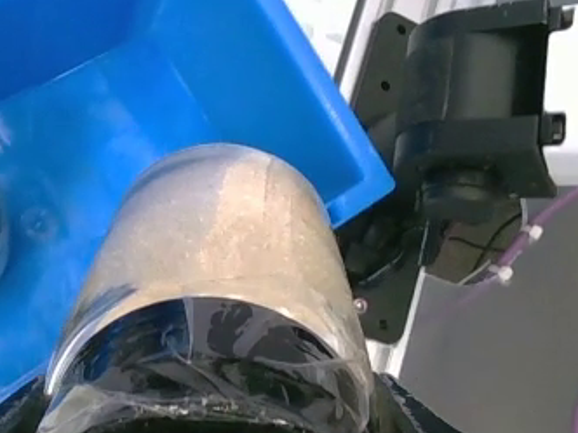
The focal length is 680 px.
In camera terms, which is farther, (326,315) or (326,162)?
(326,162)

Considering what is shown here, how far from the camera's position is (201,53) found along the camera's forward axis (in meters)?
0.354

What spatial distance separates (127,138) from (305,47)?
0.407 ft

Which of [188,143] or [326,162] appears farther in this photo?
[188,143]

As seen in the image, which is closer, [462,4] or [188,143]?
[188,143]

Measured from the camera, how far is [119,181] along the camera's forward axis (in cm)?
36.5

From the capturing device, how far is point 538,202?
466 millimetres

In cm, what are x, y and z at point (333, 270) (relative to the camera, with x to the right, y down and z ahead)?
(1.0, 1.2, 15.1)

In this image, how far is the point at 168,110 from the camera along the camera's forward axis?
38.1cm

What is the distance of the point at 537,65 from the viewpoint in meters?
0.284

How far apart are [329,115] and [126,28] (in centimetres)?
13.1

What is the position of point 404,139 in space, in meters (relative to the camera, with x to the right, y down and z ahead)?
(0.050, -0.033, 0.304)

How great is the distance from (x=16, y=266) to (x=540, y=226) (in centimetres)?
33.1

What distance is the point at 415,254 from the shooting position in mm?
413

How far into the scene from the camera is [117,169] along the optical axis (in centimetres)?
36.5

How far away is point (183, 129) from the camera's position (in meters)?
0.383

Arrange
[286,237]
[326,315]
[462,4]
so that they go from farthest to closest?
[462,4] → [286,237] → [326,315]

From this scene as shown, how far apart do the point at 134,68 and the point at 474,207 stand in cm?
19.8

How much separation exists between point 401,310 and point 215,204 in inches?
10.78

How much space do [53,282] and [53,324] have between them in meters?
0.021

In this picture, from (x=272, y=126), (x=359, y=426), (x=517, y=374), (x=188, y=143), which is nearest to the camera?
(x=359, y=426)

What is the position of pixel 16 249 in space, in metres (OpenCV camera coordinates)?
(-0.138, 0.017, 0.338)

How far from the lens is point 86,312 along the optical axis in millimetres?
123
